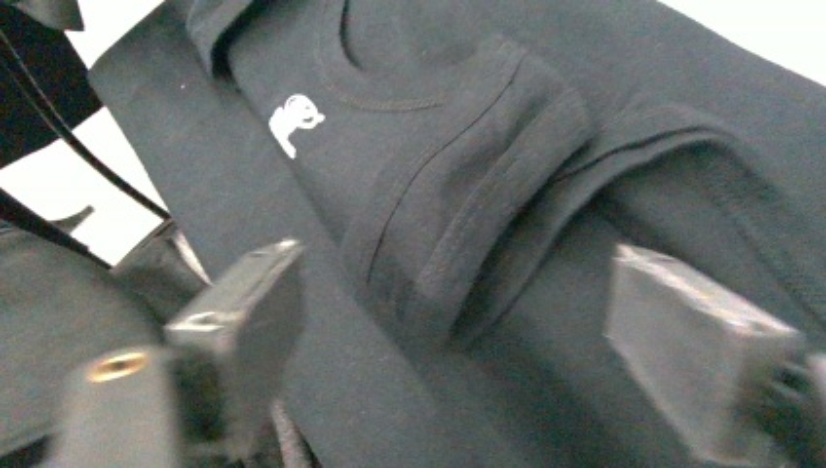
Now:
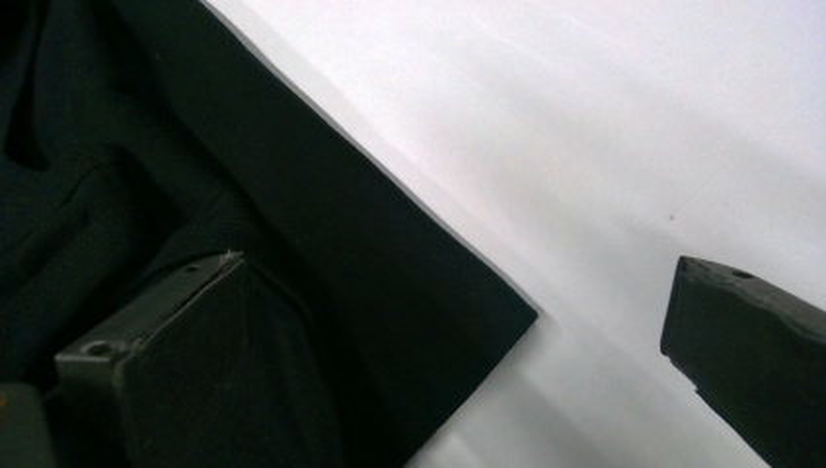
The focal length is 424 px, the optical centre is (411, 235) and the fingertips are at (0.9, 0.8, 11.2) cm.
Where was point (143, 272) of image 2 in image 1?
[588, 158]
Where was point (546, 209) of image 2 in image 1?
out of view
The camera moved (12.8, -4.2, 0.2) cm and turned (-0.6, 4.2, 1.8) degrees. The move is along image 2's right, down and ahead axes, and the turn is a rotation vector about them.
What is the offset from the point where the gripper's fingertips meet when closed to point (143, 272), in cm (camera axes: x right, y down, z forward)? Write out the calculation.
Match in image 1: (588, 158)
Lens distortion: small
Corrected for the turn = (588, 158) rotated by (0.6, -4.2, -1.8) degrees = (550, 151)
Disparity in x = 550 − 143 = 407 px
Pixels from centre = 550 − 411 = 139 px
Depth = (focal length × move right − pixels from centre × move ahead) ÷ disparity = (424 × 12.8 − 139 × 0.2) ÷ 407 = (5427.2 − 27.8) ÷ 407 = 5399.4 ÷ 407 = 13.3 cm
Right of the camera = (x − centre x) × depth ÷ focal length = (143 − 411) × 13.3 ÷ 424 = -8.4 cm
Down from the camera = (y − centre y) × depth ÷ focal length = (272 − 235) × 13.3 ÷ 424 = 1.2 cm
From the fingertips = (right, down, depth) − fingertips = (-8.4, 1.2, 13.3) − (0.9, 0.8, 11.2) = (-9.3, 0.4, 2.1) cm
Between the fingers? no
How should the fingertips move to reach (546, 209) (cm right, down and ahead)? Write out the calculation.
Match in image 1: out of view, so can't triangulate
Depth by eye ≈ 13.8 cm
Right of the camera = (x − centre x) × depth ÷ focal length = (546 − 411) × 13.8 ÷ 424 = 4.4 cm
Down from the camera = (y − centre y) × depth ÷ focal length = (209 − 235) × 13.8 ÷ 424 = -0.8 cm
From the fingertips = (right, down, depth) − fingertips = (4.4, -0.8, 13.8) − (0.9, 0.8, 11.2) = (3.5, -1.6, 2.6) cm
Between the fingers? no
